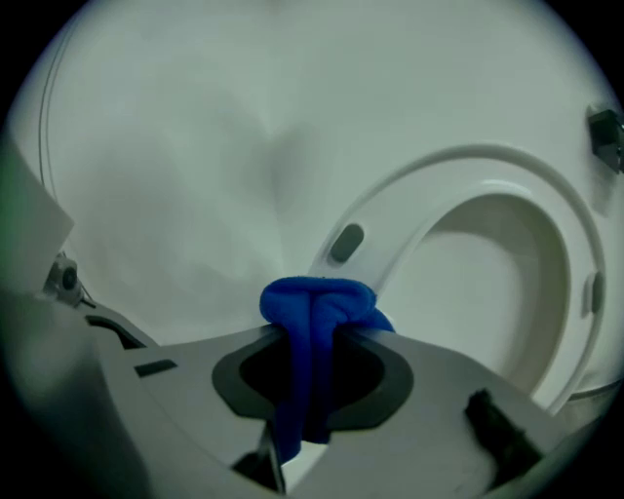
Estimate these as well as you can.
The bunched blue cloth at column 317, row 313 is how far from the camera? -> I'd say 9 cm.
Pixel column 246, row 223 is it farther from camera than pixel column 277, row 260? -> no
Is pixel column 395, row 138 or pixel column 200, row 309 the nearer one? -> Closer: pixel column 395, row 138
Tell me the distance from the camera to pixel column 288, row 249. -> 62 cm, roughly.
What distance is pixel column 241, row 176 from the camera at? -> 44 cm from the camera.
Estimate depth: pixel column 280, row 188. -> Maybe 54 cm.
